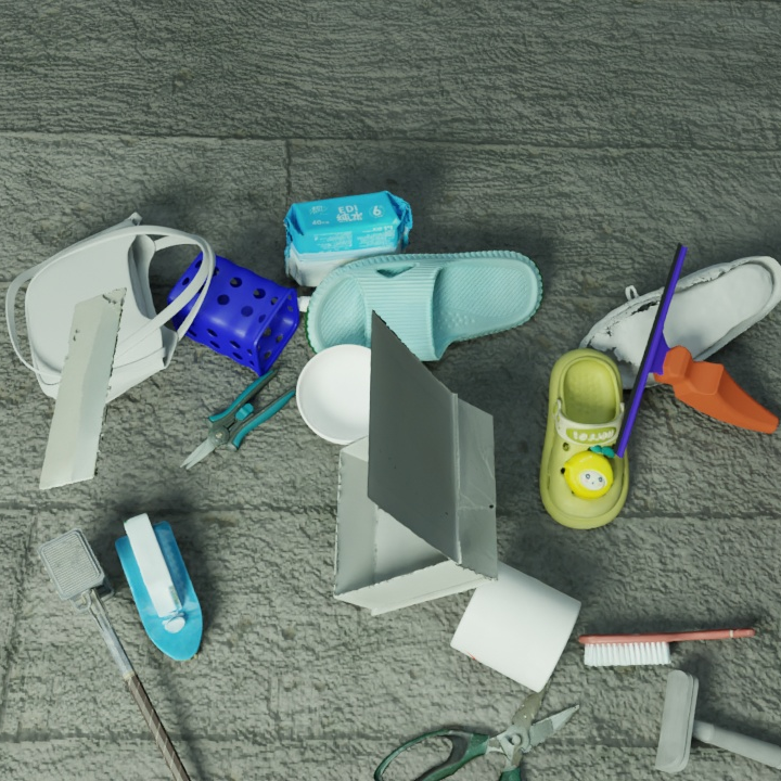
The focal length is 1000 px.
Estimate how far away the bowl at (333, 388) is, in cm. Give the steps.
Endpoints: (339, 344), (339, 445)
Actual span ≈ 10.5 cm
Span in the image = 445 − 344 = 101 px
Distance = focal length × actual span / span in the image = 1000 × 10.5 / 101 = 104.0 cm
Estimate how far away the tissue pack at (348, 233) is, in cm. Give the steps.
Endpoints: (285, 245), (411, 227)
Actual span ≈ 14.2 cm
Span in the image = √((411 − 285)² + (245 − 227)²) = 127 px
Distance = focal length × actual span / span in the image = 1000 × 14.2 / 127 = 111.8 cm
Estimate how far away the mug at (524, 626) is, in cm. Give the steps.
Endpoints: (469, 601), (564, 650)
Actual span ≈ 10.0 cm
Span in the image = √((564 − 469)² + (650 − 601)²) = 107 px
Distance = focal length × actual span / span in the image = 1000 × 10.0 / 107 = 93.5 cm
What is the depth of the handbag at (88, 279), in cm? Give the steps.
Endpoints: (19, 362), (213, 252)
Actual span ≈ 23.2 cm
Span in the image = √((213 − 19)² + (362 − 252)²) = 223 px
Distance = focal length × actual span / span in the image = 1000 × 23.2 / 223 = 104.0 cm
